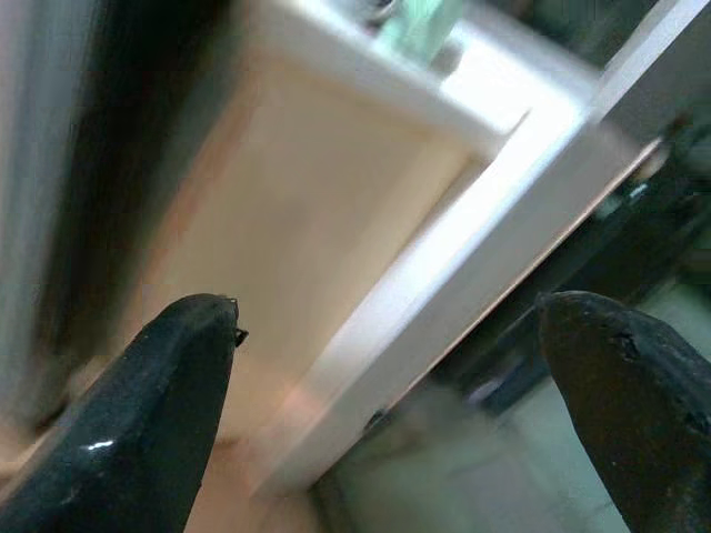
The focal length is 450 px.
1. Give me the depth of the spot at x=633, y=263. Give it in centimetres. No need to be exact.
99 centimetres
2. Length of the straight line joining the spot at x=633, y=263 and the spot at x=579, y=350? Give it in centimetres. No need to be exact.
106 centimetres
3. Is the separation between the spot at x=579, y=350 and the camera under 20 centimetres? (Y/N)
Y
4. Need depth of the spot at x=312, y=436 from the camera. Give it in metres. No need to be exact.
0.77 metres
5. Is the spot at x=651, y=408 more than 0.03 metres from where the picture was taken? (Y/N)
Y
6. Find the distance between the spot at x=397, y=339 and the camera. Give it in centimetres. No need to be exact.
63 centimetres
